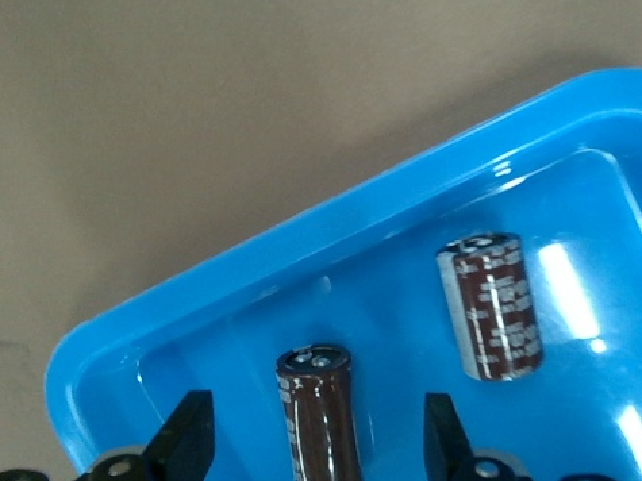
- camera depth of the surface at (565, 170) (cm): 18.5
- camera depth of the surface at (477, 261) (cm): 16.9
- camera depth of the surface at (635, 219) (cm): 18.3
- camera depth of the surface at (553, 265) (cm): 19.2
